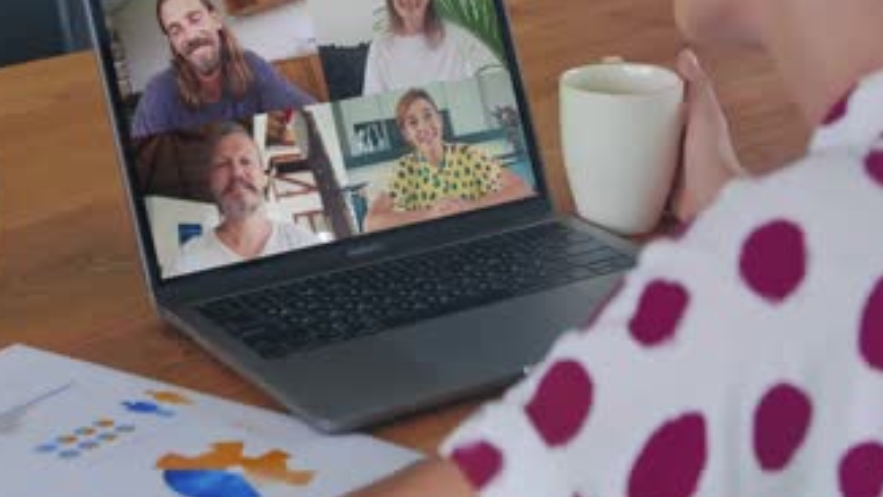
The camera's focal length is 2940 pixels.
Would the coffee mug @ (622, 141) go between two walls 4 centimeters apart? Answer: no
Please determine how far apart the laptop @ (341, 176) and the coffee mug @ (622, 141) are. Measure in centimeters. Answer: Around 18.4 centimeters, point to point.
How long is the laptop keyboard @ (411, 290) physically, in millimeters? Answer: Roughly 247 millimeters at its longest.
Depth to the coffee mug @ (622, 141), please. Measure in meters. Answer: Around 1.858 meters.
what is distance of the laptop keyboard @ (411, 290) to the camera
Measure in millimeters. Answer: The laptop keyboard @ (411, 290) sits about 1762 millimeters away.
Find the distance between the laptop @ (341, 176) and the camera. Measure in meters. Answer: Around 1.807 meters.
